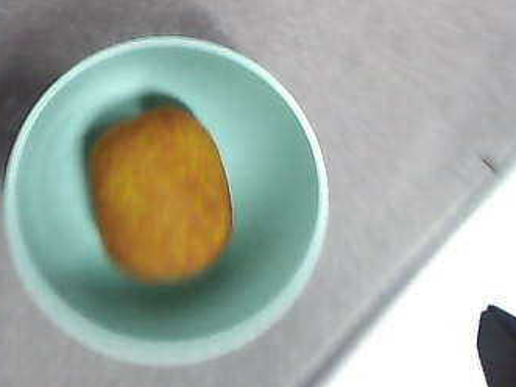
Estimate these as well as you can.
(1) Please report the distance between the fingertips and the yellowish fruit at [159, 192]. No need to be exact.
Solution: 15 centimeters
(2) How far must I translate sideways so my jaws align with the bowl at [44, 252]? No need to be exact.
Solution: left by 7 centimeters
(3) Guess how far the bowl at [44, 252] is from the lens. No need to be exact.
Solution: 27 centimeters
